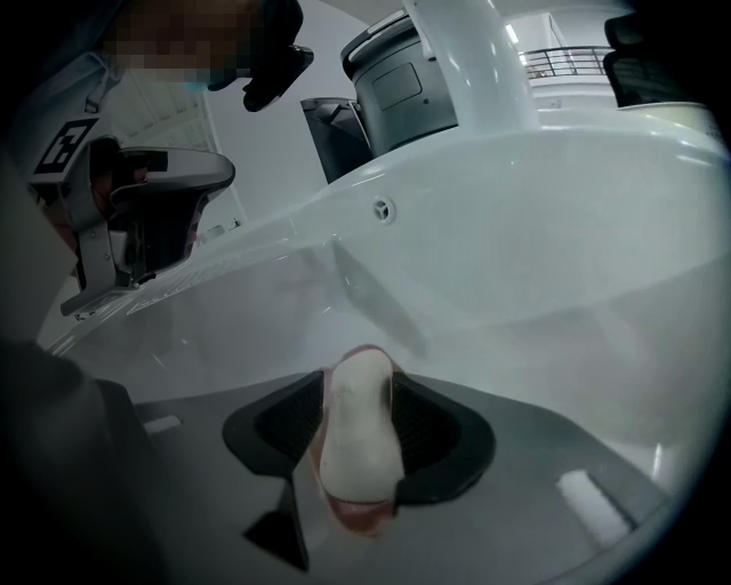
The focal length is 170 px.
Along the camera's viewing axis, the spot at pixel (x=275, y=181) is 35.6 cm out.
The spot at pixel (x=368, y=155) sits 77.2 cm from the camera.
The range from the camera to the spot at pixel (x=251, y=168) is 31.5 cm.
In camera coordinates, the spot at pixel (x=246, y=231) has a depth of 30.3 cm.
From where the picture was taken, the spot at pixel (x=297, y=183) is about 38.9 cm away.
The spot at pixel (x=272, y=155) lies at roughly 33.2 cm from the camera.
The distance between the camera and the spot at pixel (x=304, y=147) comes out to 36.9 cm.
